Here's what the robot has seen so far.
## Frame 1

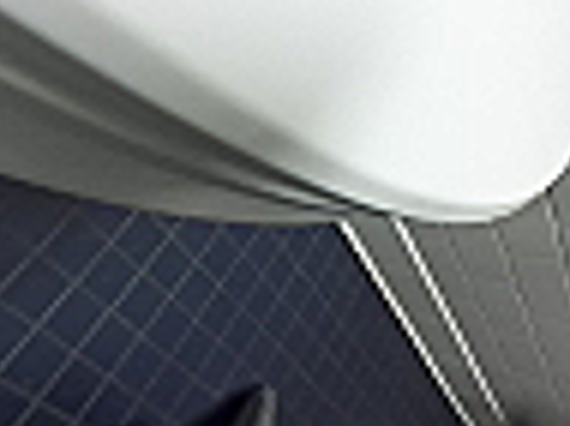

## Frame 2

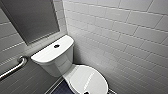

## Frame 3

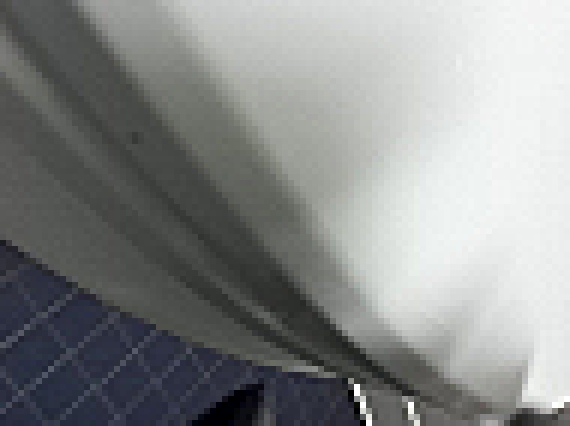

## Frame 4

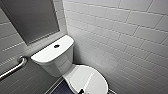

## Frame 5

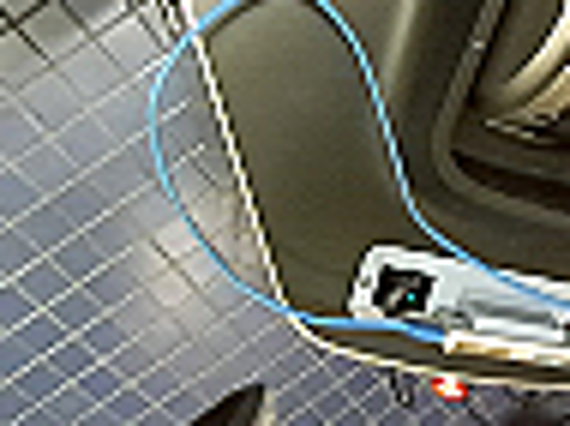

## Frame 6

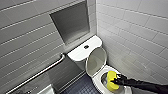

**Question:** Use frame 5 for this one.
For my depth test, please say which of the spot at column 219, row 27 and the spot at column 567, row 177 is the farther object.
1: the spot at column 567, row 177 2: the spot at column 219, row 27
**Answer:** 1

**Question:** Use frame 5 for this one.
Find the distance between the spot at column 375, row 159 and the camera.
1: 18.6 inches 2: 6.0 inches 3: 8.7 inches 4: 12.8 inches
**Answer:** 4

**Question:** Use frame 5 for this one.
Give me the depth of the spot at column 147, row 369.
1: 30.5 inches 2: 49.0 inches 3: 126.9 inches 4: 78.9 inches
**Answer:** 1

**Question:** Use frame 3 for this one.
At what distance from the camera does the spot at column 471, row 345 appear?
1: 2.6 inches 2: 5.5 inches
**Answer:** 2

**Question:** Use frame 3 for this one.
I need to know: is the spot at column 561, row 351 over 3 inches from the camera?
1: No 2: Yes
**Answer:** 2

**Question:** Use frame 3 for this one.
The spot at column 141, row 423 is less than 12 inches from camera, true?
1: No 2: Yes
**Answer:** 1

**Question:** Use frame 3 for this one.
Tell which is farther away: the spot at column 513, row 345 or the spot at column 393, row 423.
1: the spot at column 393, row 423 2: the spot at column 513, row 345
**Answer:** 1

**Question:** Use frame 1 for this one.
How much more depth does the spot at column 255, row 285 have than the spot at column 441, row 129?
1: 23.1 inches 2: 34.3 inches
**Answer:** 1

